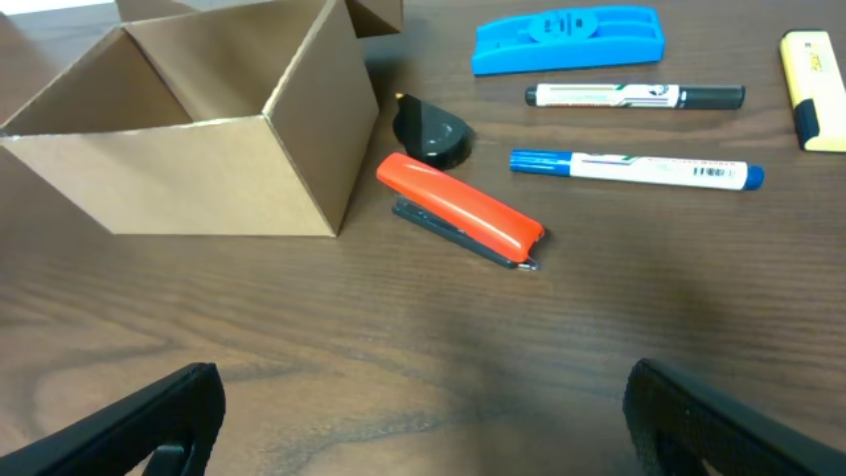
Input: how far away is the box near (194, 132) from the camera in this shot
Output: 22.0 centimetres
Input: Which direction along each gripper axis, and how far, to get the fingertips on the yellow highlighter near (814, 81)?
Output: right 24.6 centimetres, then up 4.9 centimetres, then forward 21.3 centimetres
Input: How far are the fingers' ends from the red stapler near (442, 204)?
Output: 15.4 centimetres
